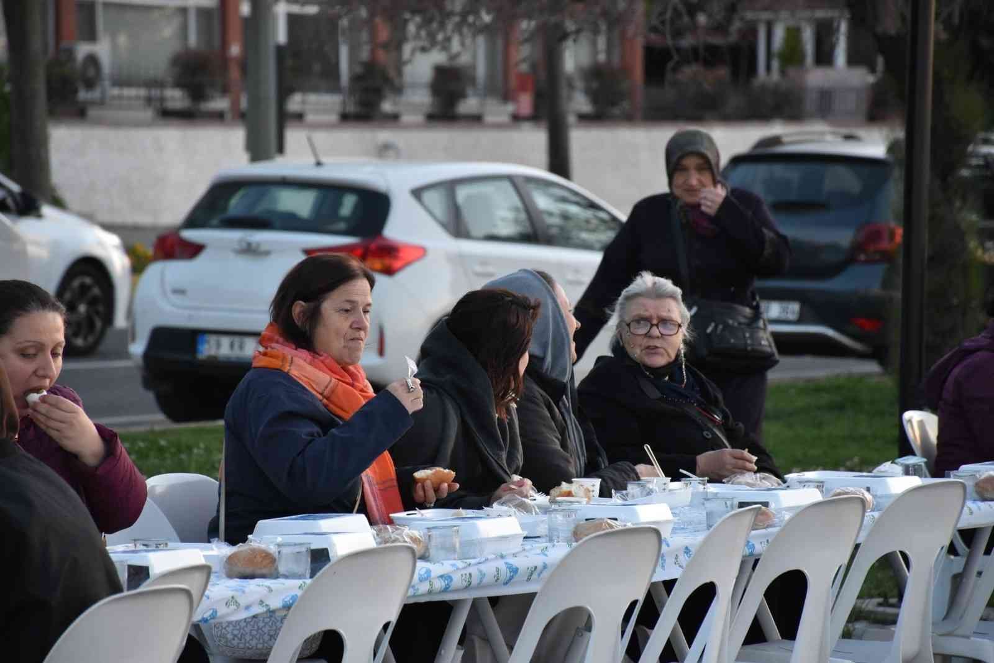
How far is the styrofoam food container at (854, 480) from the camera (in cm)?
1057.8
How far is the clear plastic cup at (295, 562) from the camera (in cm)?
762.1
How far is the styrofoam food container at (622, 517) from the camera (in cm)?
900.8
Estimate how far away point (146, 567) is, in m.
7.30
